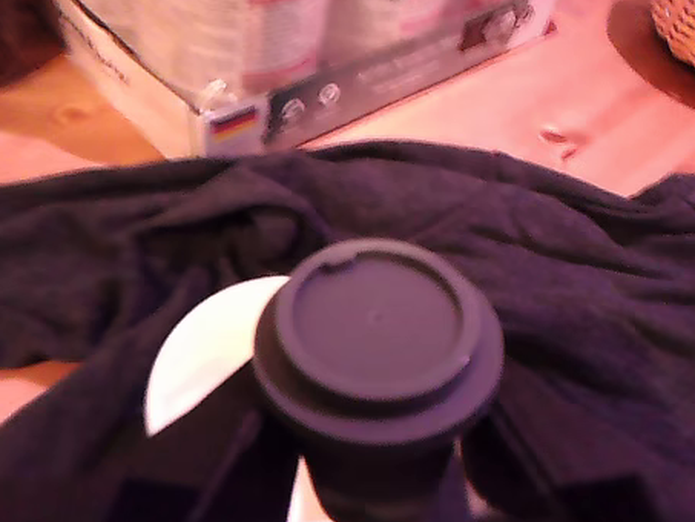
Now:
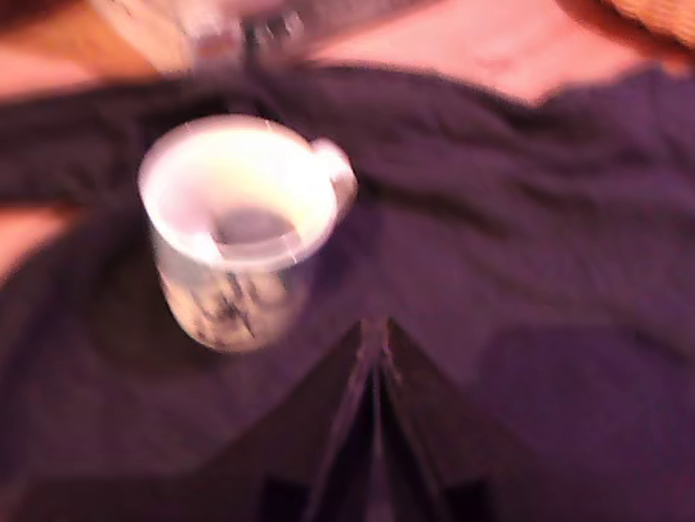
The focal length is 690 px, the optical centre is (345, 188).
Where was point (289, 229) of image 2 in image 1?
hidden
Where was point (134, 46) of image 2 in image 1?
[129, 121]
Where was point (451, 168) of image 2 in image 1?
[544, 298]
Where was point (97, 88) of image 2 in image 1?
[80, 181]
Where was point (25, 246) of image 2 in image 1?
out of view
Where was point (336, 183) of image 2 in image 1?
hidden
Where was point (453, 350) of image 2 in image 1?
out of view
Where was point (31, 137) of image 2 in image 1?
out of view
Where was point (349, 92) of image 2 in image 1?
[407, 192]
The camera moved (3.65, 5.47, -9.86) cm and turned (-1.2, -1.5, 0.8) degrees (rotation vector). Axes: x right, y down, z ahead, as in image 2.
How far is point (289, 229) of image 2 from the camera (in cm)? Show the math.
In image 1: hidden, so can't triangulate
Depth ≈ 33.1 cm
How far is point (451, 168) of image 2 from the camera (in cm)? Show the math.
In image 1: (544, 298)
Lens distortion: small
Without the rotation = (544, 298) rotated by (1.2, 1.5, -0.8) degrees = (565, 281)
Disparity in x = 565 - 451 = 114 px
Pixels from centre = 565 - 345 = 220 px
Depth = (focal length · move right - pixels from centre · move ahead) / disparity = (690 · 3.65 - 220 · (-9.86)) / 114 = (2518.5 - (-2169.2)) / 114 = 4687.7 / 114 = 41.1 cm
